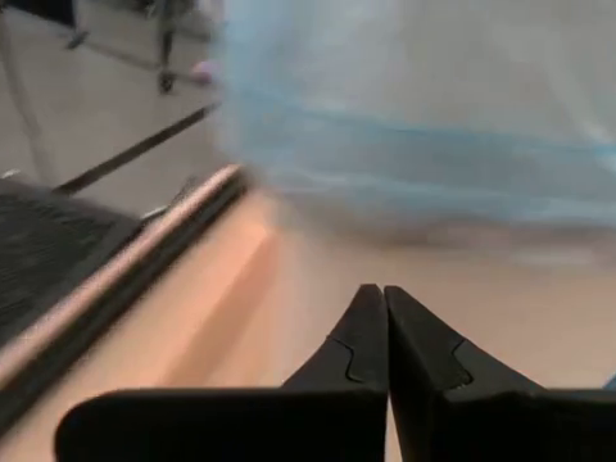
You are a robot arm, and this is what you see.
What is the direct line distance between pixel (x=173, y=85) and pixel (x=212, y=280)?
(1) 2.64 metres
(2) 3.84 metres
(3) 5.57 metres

1

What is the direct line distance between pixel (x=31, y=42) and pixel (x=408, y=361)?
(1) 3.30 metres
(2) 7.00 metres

1

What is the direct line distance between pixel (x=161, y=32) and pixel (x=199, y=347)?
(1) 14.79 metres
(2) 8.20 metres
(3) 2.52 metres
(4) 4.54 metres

3

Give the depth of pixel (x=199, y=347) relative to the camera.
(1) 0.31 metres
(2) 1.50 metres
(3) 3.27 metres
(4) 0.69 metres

1

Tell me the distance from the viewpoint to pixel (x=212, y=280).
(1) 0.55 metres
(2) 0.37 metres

2

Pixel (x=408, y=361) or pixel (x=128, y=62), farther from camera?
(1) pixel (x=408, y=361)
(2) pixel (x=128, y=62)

2

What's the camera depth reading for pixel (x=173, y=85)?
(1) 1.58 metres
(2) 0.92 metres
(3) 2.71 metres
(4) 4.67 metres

3

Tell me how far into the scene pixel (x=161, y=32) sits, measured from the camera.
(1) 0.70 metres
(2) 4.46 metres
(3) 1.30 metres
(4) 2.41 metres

4

